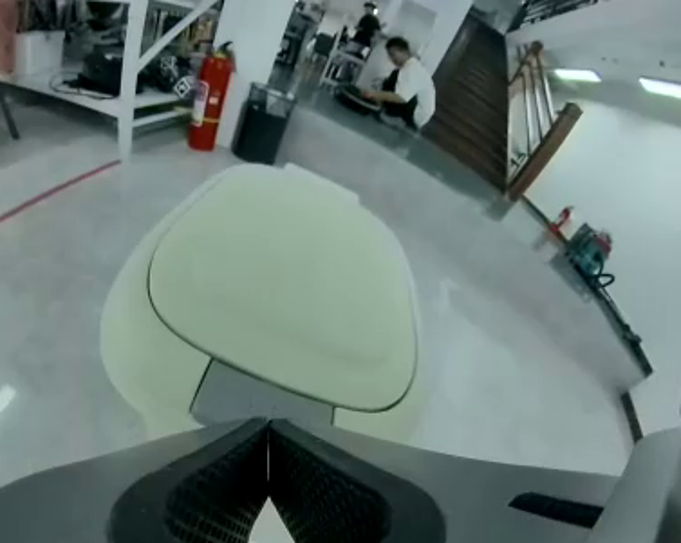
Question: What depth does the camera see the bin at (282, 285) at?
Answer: Looks like 17 cm.

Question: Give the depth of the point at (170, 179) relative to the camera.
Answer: Somewhere near 80 cm.

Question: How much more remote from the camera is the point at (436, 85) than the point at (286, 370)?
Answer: 242 cm farther.

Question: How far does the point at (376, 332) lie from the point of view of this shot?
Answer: I'd say 18 cm.

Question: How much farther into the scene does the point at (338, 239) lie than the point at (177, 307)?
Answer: Approximately 12 cm.

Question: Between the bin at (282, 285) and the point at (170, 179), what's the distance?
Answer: About 91 cm apart.

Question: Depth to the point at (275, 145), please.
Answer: Close to 117 cm.

